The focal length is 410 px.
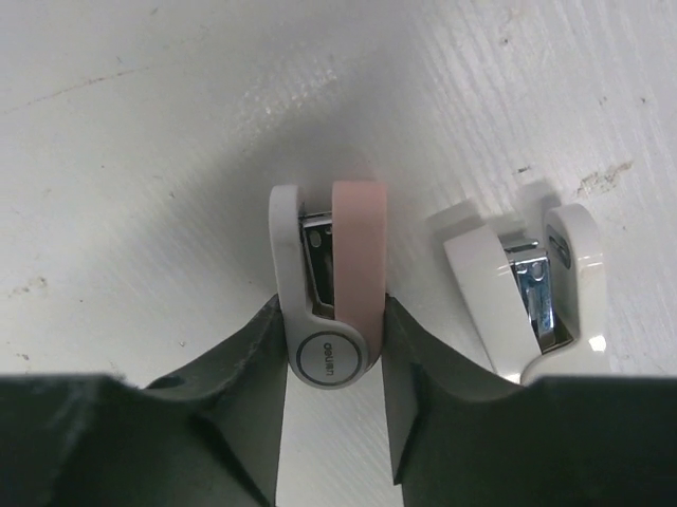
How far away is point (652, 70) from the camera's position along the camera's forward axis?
4.54 inches

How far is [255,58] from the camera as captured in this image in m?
0.123

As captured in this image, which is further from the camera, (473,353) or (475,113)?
(473,353)

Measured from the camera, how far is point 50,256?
15.6 cm

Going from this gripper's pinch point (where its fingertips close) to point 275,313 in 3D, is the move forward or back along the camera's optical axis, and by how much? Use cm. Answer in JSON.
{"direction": "back", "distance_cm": 2.6}

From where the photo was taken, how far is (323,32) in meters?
0.119

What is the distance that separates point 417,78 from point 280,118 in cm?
4.3

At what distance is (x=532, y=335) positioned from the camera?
124 mm

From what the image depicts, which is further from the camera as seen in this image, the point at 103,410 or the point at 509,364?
the point at 509,364

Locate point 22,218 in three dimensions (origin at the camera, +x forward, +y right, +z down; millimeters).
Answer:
(151, -118, -14)

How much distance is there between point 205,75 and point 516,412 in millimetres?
128

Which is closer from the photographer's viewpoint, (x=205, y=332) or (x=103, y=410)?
(x=103, y=410)

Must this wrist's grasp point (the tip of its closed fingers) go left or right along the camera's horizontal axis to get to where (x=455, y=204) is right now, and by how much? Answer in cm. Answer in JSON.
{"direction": "right", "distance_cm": 3.9}

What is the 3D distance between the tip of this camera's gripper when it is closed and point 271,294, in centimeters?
2.5

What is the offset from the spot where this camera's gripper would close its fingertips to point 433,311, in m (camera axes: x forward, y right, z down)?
(0.001, 0.035, 0.002)

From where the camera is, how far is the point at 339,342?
12.8 cm

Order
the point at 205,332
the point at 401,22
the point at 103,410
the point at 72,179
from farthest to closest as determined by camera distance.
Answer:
the point at 205,332
the point at 72,179
the point at 401,22
the point at 103,410

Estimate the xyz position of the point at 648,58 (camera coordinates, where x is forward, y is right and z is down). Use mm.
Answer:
(114, 86, -55)

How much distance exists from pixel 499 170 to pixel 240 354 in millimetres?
96

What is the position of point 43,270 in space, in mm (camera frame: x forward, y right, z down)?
(159, -116, 6)

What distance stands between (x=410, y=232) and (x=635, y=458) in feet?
0.368

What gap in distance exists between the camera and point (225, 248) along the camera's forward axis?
0.487 ft

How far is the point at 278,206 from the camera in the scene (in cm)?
11.8

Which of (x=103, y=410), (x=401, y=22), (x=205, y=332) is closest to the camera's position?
(x=103, y=410)

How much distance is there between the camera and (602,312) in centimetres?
11.7

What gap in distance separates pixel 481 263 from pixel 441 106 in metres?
0.049

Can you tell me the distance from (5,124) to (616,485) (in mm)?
182
